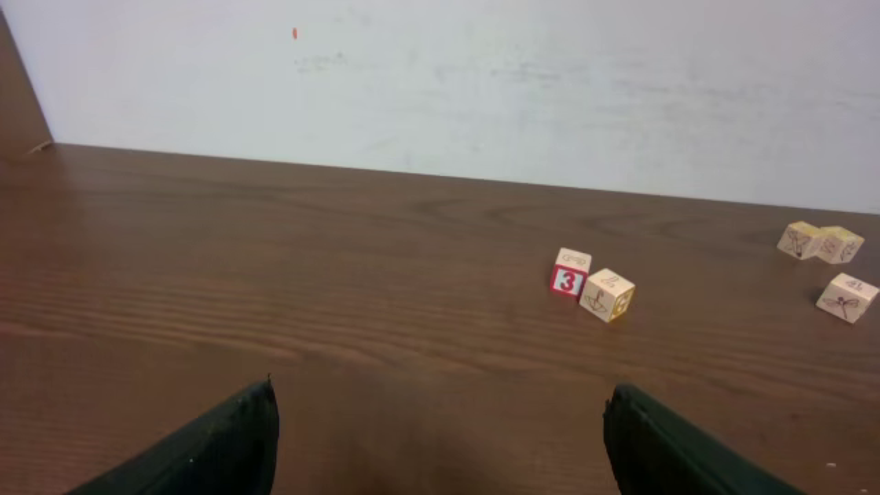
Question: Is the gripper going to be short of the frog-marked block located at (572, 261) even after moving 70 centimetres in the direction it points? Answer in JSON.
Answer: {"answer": false}

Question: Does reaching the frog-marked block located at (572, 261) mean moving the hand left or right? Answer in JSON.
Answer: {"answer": "right"}

